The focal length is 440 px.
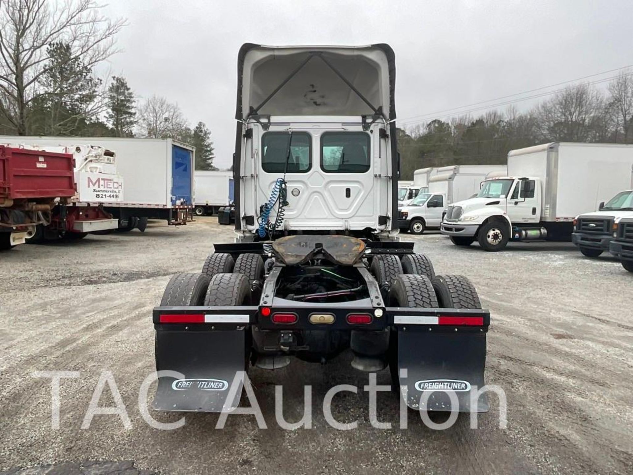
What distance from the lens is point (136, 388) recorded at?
11.9 ft

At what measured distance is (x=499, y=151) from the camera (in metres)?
44.8

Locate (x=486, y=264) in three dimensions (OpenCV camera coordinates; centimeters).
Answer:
(436, 69, 1121)

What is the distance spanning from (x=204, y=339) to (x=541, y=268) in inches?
395

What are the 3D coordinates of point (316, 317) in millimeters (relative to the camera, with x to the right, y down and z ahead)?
(-3, 516, 2836)

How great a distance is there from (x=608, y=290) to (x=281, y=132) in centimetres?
686

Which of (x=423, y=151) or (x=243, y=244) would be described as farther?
(x=423, y=151)

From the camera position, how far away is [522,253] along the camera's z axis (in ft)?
44.4

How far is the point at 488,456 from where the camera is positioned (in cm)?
273

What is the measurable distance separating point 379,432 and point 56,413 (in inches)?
92.1

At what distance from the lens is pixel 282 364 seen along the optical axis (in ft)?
10.4

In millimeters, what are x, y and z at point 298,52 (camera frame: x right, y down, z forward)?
(-214, -2164, 5113)

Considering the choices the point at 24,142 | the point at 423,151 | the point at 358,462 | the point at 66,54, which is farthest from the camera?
the point at 423,151

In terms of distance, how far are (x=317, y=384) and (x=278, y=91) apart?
3.95 m

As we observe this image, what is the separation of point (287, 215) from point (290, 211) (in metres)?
0.06

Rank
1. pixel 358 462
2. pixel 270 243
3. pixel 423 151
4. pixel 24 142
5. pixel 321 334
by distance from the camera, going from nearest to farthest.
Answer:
pixel 358 462 → pixel 321 334 → pixel 270 243 → pixel 24 142 → pixel 423 151

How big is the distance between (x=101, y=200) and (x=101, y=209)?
603 millimetres

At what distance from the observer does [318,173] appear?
543 cm

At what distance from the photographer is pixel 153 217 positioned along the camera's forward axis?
1656cm

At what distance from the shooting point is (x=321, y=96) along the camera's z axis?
621 cm

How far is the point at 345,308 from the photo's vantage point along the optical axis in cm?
284

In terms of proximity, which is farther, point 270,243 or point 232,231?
point 232,231
